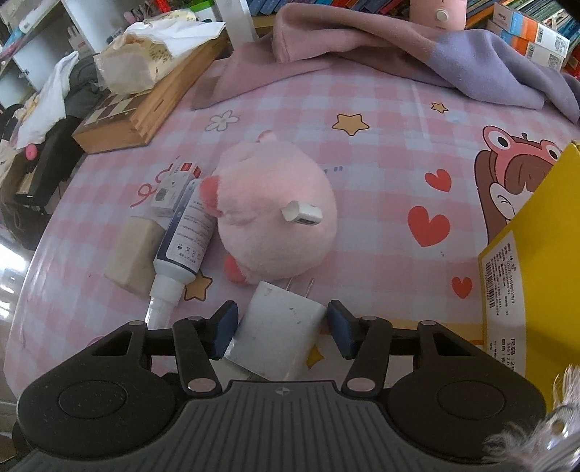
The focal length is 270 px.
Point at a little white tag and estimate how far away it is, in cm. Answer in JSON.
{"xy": [303, 214], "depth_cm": 10.9}
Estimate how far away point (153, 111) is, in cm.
28.5
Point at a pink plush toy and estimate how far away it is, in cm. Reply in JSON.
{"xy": [276, 214], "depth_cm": 12.7}
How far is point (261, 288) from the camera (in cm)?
15.6
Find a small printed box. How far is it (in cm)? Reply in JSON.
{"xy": [174, 185], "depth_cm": 22.7}
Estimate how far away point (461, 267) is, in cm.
16.1
